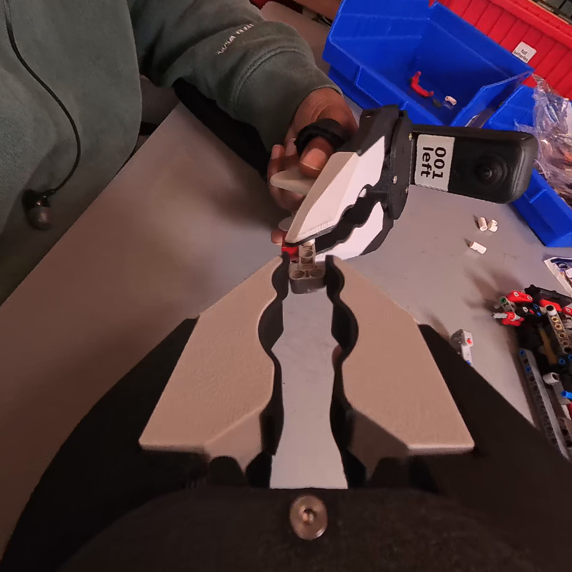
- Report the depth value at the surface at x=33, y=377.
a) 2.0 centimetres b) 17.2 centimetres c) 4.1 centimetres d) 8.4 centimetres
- b)
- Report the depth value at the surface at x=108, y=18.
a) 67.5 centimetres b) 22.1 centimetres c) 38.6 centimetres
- b)
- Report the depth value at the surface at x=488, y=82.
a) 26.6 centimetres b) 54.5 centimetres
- b)
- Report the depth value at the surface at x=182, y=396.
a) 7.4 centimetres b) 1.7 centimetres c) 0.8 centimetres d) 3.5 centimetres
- a)
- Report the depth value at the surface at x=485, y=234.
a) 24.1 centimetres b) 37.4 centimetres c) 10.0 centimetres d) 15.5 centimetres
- b)
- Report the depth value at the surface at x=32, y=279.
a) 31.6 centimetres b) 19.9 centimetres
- b)
